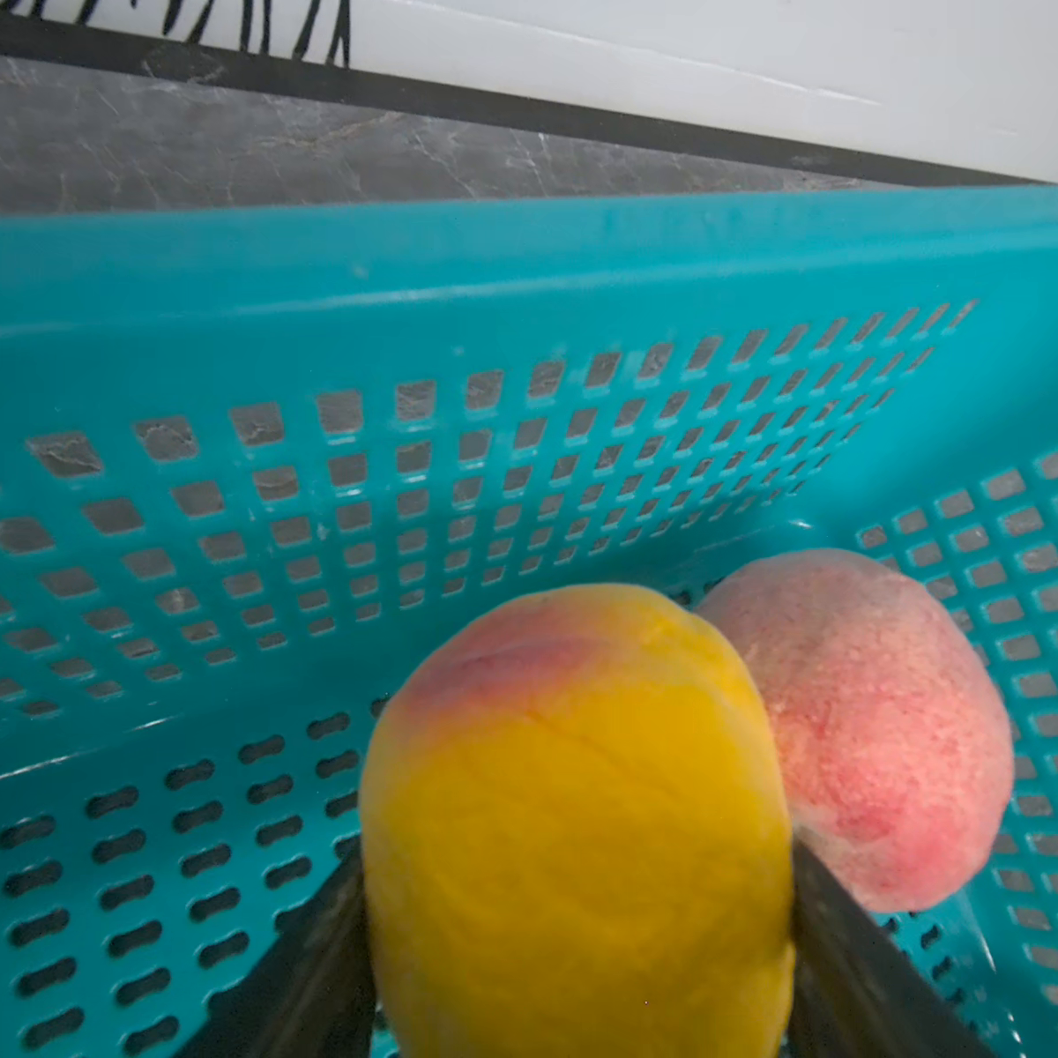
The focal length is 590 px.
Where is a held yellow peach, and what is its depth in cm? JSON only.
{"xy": [576, 778], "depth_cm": 7.4}
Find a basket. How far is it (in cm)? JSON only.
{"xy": [558, 247], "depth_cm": 8.2}
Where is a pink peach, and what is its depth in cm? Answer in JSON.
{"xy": [897, 733], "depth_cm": 11.8}
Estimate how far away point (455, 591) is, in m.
0.147
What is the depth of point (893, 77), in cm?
29.4
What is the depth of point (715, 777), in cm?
7.7
